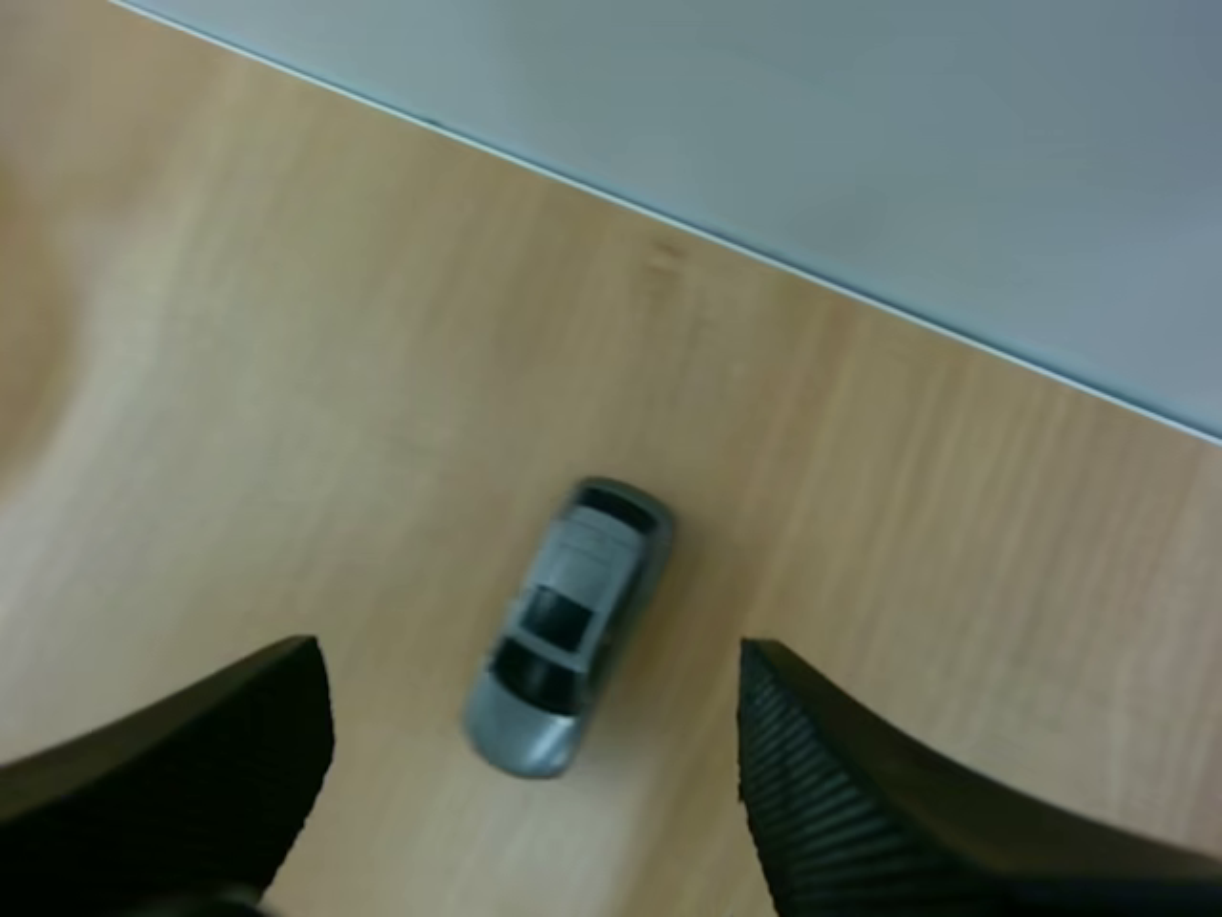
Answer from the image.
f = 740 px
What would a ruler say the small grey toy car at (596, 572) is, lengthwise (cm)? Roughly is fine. Approx. 7 cm.
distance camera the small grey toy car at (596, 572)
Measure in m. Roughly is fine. Approx. 0.15 m.
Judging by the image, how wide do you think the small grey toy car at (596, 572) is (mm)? Approx. 25 mm.
